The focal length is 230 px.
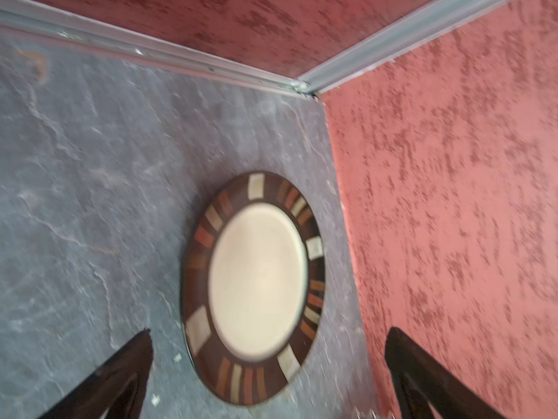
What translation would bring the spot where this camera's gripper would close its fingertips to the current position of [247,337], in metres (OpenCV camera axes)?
(-0.027, 0.071, 0.145)

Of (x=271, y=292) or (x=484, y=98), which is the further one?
(x=484, y=98)

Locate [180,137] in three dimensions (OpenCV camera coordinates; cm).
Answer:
(-9.3, -6.3, 21.7)

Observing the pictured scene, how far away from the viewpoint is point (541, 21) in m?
0.30

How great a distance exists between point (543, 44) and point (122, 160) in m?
0.49

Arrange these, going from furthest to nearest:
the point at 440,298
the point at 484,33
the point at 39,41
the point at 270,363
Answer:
1. the point at 440,298
2. the point at 484,33
3. the point at 270,363
4. the point at 39,41

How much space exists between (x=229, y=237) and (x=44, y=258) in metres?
0.14

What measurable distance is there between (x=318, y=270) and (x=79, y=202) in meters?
0.28

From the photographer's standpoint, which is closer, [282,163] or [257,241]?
[257,241]

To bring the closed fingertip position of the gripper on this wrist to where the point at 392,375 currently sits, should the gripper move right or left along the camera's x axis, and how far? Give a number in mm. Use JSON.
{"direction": "right", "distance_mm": 48}

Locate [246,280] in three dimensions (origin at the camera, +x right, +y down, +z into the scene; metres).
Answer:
(-0.035, 0.070, 0.247)

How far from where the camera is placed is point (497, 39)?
325mm

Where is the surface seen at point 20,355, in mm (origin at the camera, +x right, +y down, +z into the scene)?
(-148, 78, 128)

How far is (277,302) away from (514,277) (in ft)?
1.18

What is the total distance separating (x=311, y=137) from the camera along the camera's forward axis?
16.01 inches

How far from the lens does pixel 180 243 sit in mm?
208

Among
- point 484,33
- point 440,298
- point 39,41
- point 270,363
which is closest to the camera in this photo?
point 39,41

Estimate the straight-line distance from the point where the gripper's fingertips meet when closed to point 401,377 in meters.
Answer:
0.05

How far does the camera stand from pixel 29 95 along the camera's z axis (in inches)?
5.54

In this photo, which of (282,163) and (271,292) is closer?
(271,292)

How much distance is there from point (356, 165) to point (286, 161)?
192 millimetres

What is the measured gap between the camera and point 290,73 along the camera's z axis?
0.44m

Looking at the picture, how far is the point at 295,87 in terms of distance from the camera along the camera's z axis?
464 millimetres

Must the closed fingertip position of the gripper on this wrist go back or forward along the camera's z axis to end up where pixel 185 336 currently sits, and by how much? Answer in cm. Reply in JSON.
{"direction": "forward", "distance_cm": 8.2}

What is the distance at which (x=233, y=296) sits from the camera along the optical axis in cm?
23.1

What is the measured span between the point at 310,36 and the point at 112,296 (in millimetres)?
375

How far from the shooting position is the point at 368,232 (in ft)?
1.59
